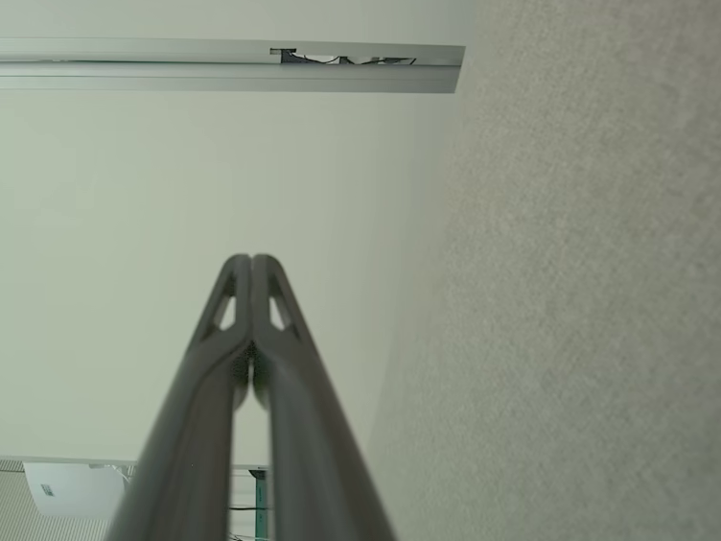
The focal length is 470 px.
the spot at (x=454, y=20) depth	63 cm
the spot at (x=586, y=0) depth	22 cm
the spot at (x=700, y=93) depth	17 cm
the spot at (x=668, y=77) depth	18 cm
